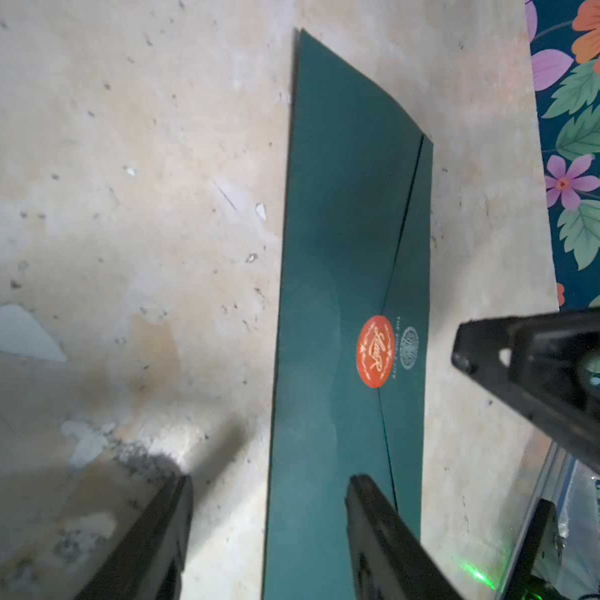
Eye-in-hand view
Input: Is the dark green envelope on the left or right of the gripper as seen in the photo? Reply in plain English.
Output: With respect to the fingers, the dark green envelope is located on the right.
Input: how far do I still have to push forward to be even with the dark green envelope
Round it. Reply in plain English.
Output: Along where the gripper points, the separation between its tips and the dark green envelope is 0.04 m.
